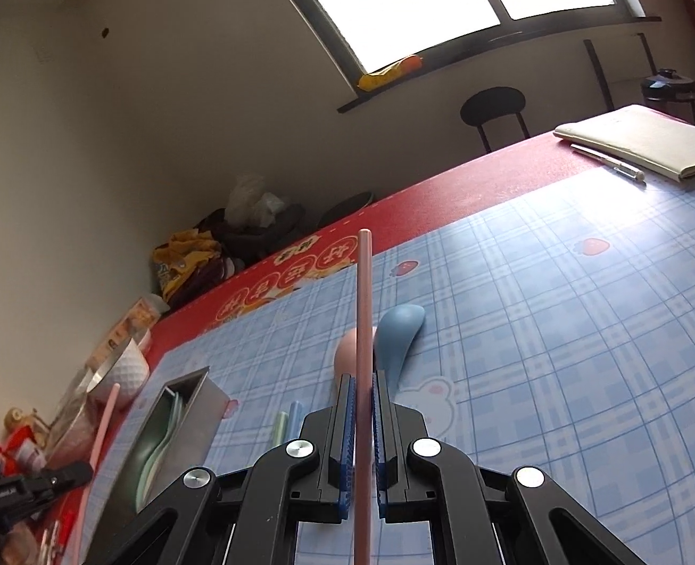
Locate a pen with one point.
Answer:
(609, 163)

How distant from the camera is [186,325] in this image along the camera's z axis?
61.3cm

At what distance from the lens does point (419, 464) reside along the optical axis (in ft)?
0.223

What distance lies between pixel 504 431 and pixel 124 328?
3.017 ft

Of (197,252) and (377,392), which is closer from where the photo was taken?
(377,392)

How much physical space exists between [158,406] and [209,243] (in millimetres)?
826

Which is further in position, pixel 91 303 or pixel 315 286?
pixel 91 303

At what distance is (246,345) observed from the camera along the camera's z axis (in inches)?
14.93

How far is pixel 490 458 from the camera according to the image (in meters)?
0.131

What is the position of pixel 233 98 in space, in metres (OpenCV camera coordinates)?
(-0.463, -0.748, 1.123)

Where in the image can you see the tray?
(197,422)

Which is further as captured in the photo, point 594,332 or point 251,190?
point 251,190

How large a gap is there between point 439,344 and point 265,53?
128.8cm

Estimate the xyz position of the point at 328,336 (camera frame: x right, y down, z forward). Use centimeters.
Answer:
(-1.8, 5.0, 29.9)

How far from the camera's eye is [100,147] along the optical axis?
0.945 m

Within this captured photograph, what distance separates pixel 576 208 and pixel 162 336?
79.2 cm

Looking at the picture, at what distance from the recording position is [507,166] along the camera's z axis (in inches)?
15.60

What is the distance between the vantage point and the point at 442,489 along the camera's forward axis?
5.8cm

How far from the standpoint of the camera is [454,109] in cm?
103.1
